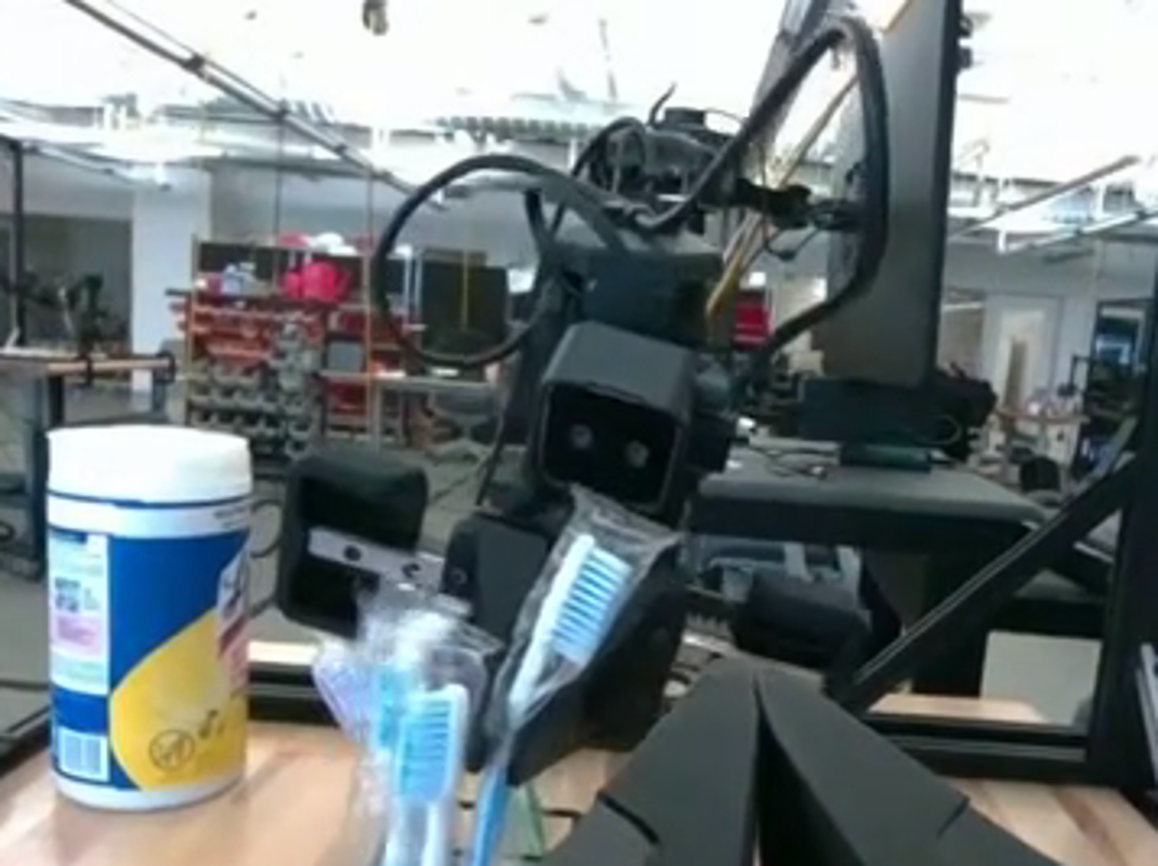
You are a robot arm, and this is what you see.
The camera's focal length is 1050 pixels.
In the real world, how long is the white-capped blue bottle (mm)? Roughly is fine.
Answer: 217
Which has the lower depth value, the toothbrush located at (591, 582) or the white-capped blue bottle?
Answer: toothbrush
